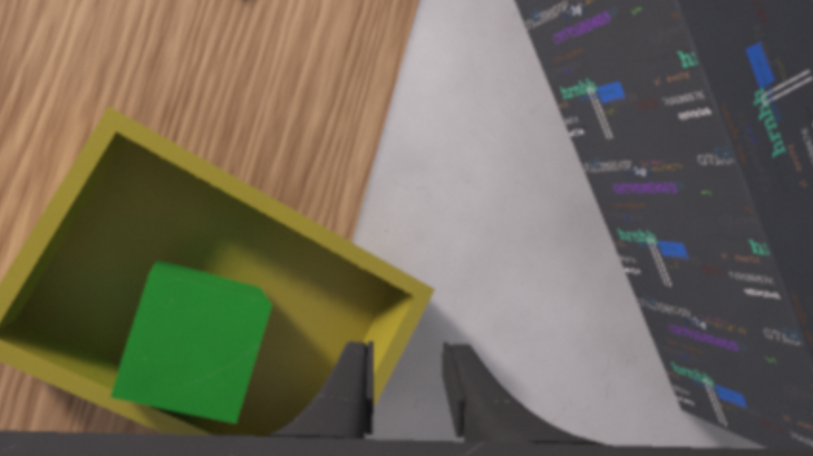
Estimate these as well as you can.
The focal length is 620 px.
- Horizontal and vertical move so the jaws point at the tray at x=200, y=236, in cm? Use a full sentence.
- In its own frame, the gripper should go toward the tray by 7.8 cm left and 1.4 cm up.
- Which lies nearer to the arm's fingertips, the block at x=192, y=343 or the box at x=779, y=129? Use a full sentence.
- Between the block at x=192, y=343 and the box at x=779, y=129, my fingertips are closest to the block.
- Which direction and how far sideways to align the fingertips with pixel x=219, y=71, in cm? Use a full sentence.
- In the left-right direction, pixel x=219, y=71 is displaced from the claw by 7.2 cm left.
